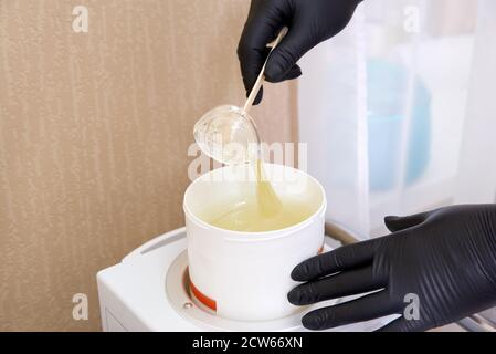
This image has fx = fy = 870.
Query: Checking: how far is the white wax heater appliance located at (219, 269) from my camera right now?
A. 695 millimetres
B. 422 millimetres
Result: A
Query: Say the depth of the white plastic wax container located at (250, 254).
A. 682 millimetres
B. 345 millimetres
C. 175 millimetres
Result: A
Query: Quick check: how far is the surface at (222, 62) from the metal ring on heater located at (207, 314)?
A. 463 millimetres
B. 289 millimetres
Result: B
Query: What depth does the camera see the heater base located at (172, 299) at?
A. 437 millimetres
B. 741 millimetres
Result: B
Query: Given the surface at (222, 62) and the metal ring on heater located at (207, 314), return the one farther from the camera.
A. the metal ring on heater located at (207, 314)
B. the surface at (222, 62)
Result: B
